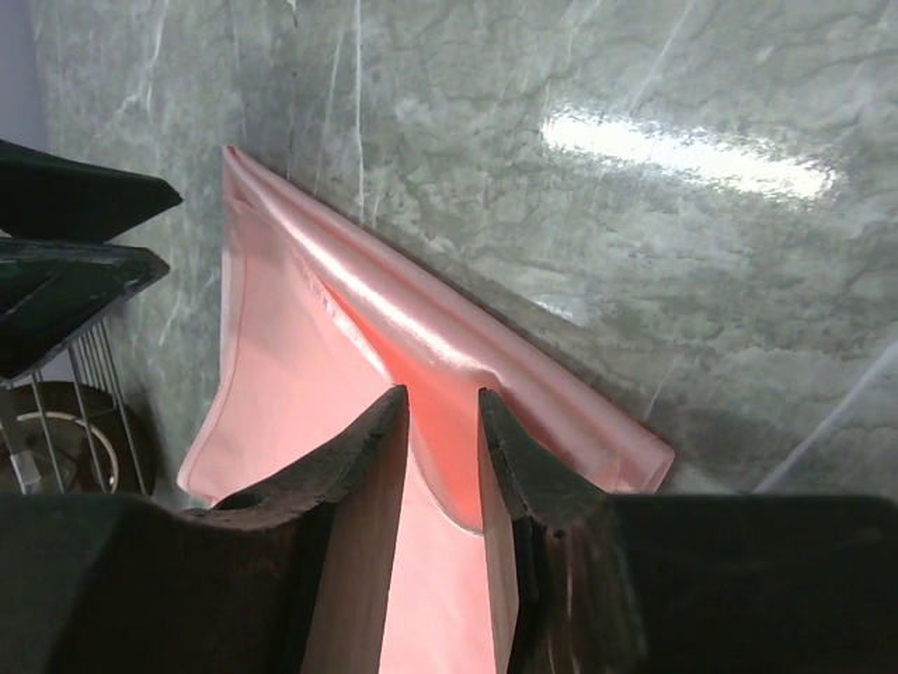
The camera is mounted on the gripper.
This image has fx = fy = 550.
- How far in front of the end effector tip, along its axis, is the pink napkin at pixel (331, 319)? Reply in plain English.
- The approach depth from the fingertips to the pink napkin at pixel (331, 319) is about 7 centimeters.
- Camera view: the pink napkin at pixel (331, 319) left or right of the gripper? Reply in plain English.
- Compared with the jaws, the pink napkin at pixel (331, 319) is off to the left.
